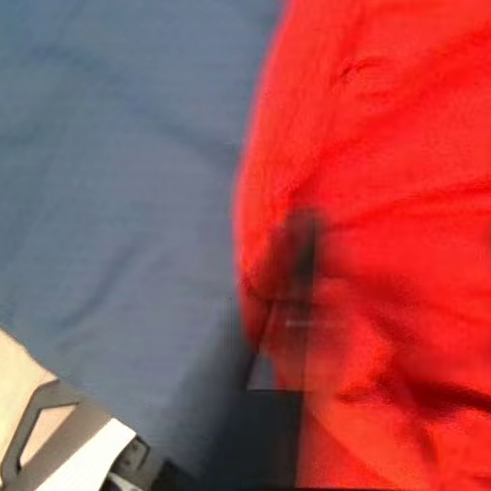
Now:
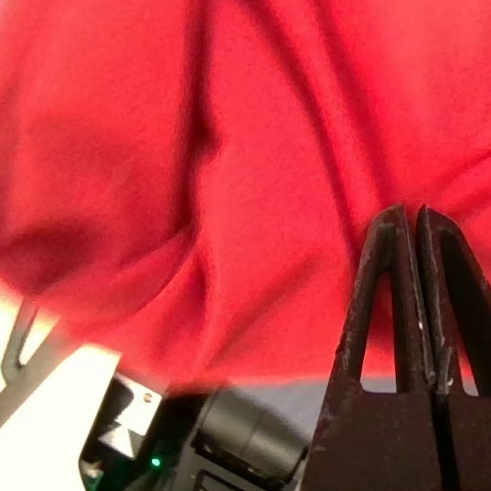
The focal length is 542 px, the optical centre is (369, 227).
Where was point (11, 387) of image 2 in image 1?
[11, 487]
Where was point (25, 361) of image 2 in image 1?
[25, 462]
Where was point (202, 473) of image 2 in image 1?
out of view
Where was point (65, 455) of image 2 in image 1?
out of view
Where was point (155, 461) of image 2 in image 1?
out of view
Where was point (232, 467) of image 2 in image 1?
out of view
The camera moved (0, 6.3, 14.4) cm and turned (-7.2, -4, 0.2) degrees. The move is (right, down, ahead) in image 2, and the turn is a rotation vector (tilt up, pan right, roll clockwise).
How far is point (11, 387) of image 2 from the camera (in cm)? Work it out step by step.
Same point in image 1: (11, 487)
Lens distortion: too large to triangulate
Estimated depth ≈ 61.3 cm
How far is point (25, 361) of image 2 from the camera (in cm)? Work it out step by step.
Same point in image 1: (25, 462)
Lens distortion: small
Without the rotation = (25, 462) rotated by (7.2, 4, -0.2) degrees = (90, 379)
Disparity in x = 90 − 25 = 65 px
Pixels from centre = 90 − 369 = -279 px
Depth = (focal length × move right − pixels from centre × move ahead) / disparity = (542 × 0 − (-279) × 14.4) / 65 = (0 − (-4017.6)) / 65 = 4017.6 / 65 = 61.8 cm
